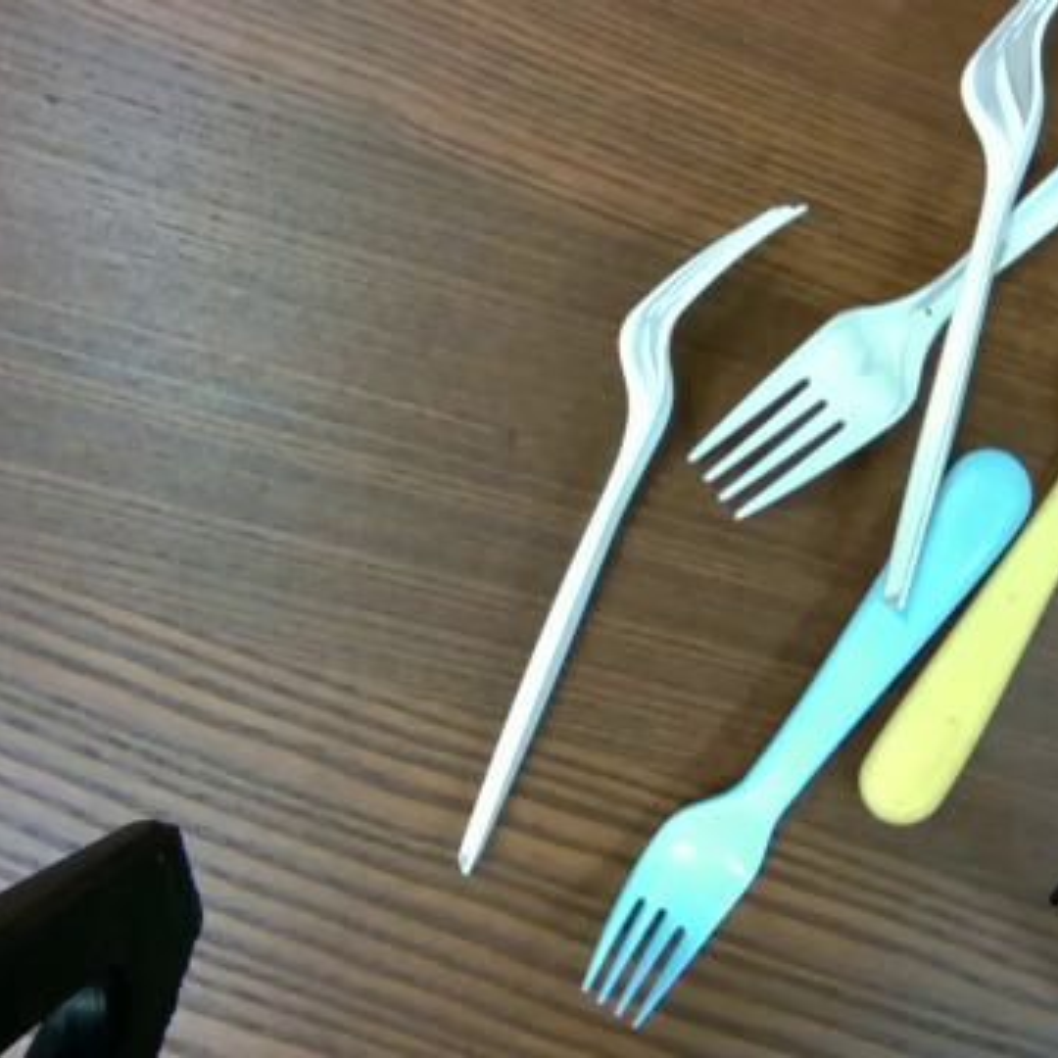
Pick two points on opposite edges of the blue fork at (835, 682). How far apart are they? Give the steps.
Physical size ~ 16.1 cm
Edge pixels: (597, 1000), (1007, 456)
Apparent size = sqrt((1007 - 597)**2 + (1000 - 456)**2) = 681 px
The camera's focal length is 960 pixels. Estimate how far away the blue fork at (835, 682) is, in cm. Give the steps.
Distance from the camera = focal length * physical size / apparent size = 960 * 16.1 / 681 = 22.7 cm
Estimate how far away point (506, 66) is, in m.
0.218
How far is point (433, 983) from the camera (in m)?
0.222
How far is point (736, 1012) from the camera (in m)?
0.230
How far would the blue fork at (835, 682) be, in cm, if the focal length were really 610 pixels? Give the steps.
Distance from the camera = focal length * physical size / apparent size = 610 * 16.1 / 681 = 14.4 cm
